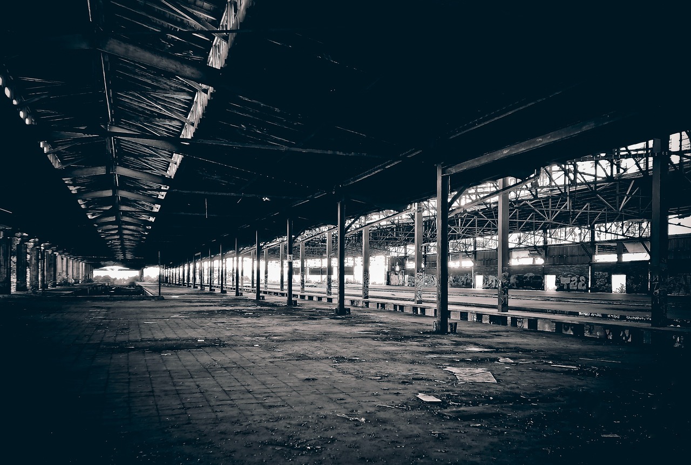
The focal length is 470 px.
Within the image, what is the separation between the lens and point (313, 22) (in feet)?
23.5

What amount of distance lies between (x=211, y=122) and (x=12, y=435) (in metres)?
8.44

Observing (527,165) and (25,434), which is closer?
(25,434)

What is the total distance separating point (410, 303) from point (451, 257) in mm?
32308

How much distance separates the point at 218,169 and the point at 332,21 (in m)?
10.1

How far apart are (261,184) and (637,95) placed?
44.1ft

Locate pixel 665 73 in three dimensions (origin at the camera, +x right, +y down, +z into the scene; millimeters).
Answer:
(4636, -2312, 6812)

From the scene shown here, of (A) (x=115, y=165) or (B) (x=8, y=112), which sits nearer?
(B) (x=8, y=112)

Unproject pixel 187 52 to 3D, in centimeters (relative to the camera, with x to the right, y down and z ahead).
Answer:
(-315, -360, 938)

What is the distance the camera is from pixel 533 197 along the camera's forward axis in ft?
107

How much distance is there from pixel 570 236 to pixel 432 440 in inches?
1711

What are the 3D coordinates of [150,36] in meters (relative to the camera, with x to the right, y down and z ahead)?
(-3.72, -3.74, 8.98)

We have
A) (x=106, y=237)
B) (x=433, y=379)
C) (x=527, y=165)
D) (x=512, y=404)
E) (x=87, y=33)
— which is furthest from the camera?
(x=106, y=237)

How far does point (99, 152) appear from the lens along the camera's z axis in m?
16.3

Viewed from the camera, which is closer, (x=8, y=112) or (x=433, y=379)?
(x=433, y=379)

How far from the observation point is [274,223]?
2903 centimetres

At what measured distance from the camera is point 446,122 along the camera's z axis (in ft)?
35.0

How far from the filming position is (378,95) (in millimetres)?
9156

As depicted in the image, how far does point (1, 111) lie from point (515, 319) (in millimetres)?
14702

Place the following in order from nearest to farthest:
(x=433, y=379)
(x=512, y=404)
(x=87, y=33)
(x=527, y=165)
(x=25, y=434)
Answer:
(x=25, y=434) → (x=512, y=404) → (x=433, y=379) → (x=87, y=33) → (x=527, y=165)

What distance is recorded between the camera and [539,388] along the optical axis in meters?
6.12

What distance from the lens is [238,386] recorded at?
599cm

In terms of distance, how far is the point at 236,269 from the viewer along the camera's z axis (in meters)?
32.7
